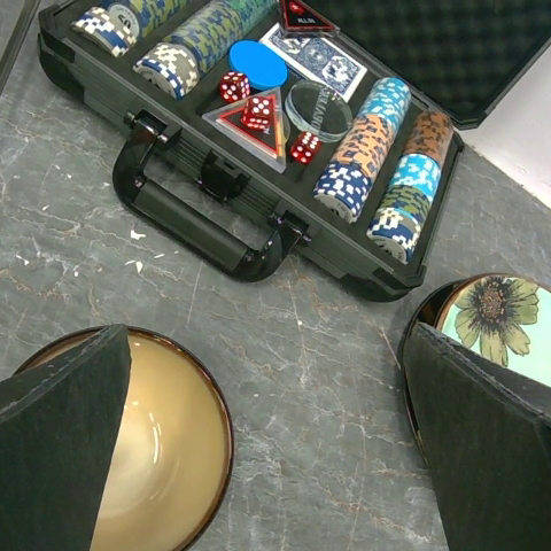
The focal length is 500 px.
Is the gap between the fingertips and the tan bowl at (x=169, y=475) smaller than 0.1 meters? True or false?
false
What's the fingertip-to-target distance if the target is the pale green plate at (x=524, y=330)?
0.350 meters
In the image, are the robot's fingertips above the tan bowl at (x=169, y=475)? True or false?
true
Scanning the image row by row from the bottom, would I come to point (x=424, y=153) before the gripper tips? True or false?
false
